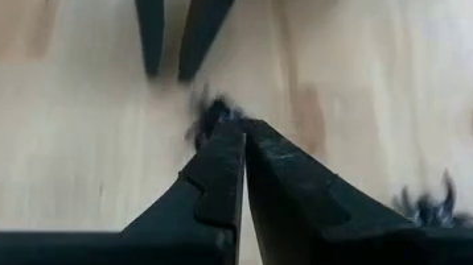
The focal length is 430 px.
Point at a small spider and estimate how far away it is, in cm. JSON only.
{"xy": [216, 110], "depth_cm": 16.5}
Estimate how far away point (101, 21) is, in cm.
18.7
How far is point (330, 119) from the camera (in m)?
0.162
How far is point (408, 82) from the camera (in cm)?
17.0
